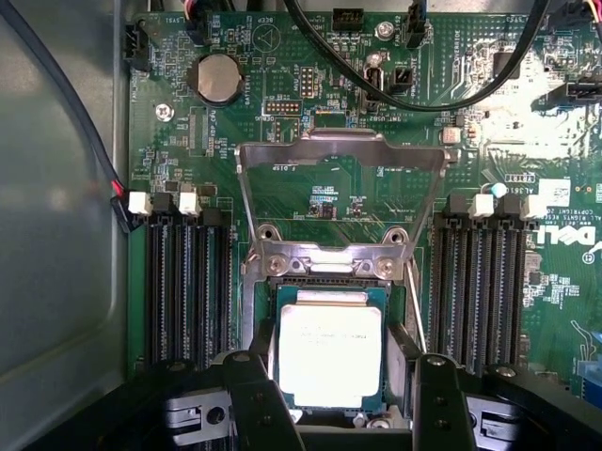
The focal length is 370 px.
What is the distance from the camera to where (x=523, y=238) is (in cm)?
15.4

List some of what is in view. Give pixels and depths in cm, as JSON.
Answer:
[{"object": "motherboard socket", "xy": [385, 267], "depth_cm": 15.4}, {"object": "cpu", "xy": [329, 349], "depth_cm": 14.9}]

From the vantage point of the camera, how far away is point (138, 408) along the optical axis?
0.267ft

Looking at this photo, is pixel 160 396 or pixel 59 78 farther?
pixel 59 78

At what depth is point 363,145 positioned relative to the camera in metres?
0.10

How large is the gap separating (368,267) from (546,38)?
12.2 centimetres

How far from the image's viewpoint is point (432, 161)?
10.6 cm

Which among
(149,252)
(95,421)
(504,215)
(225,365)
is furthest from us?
(149,252)

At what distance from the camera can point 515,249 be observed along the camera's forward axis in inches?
6.08

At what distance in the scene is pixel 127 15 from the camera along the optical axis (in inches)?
6.18

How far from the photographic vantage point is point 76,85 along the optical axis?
5.23 inches

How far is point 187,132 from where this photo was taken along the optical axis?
162mm

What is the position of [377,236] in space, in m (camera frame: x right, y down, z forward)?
(0.033, 0.003, 0.160)

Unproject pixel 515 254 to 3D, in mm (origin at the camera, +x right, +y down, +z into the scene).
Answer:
(91, 10, 155)

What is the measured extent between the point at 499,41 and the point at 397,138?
0.06 m

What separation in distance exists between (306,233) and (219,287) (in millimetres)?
45

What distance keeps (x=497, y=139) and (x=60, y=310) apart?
18.2cm

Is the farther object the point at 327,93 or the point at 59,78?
the point at 327,93
